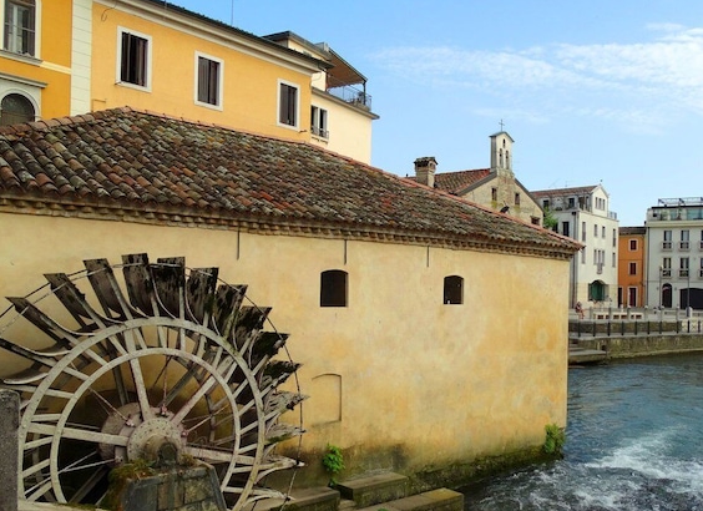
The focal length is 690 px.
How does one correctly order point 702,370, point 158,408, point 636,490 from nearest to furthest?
point 158,408, point 636,490, point 702,370

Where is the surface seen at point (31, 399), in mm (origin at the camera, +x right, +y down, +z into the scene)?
(-2998, 1355, 6526)

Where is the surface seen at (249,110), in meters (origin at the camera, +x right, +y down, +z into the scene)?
(-2.67, -3.83, 18.53)

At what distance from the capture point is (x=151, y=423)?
743 cm

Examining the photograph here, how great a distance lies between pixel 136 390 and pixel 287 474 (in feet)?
8.58

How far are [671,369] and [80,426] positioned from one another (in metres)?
28.0

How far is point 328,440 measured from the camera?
973 cm

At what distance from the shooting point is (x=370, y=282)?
10.3 meters

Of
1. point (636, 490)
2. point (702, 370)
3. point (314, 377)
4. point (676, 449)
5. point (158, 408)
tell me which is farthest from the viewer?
point (702, 370)

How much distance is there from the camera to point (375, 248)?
10.4 meters

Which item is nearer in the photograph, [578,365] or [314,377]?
[314,377]

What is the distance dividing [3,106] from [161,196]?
877 centimetres

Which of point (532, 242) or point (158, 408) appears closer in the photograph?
point (158, 408)

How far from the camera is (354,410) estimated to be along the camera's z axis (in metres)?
10.1

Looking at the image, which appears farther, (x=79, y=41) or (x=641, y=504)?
(x=79, y=41)

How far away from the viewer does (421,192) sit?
1314cm

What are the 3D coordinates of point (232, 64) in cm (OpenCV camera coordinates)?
(-307, -494, 1822)

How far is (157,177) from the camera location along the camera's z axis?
29.2ft

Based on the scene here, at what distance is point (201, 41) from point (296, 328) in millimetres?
10621

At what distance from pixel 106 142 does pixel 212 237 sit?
225 centimetres

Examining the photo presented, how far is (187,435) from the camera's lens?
8130mm

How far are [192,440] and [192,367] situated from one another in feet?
3.63

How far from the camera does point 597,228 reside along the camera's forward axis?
169 ft
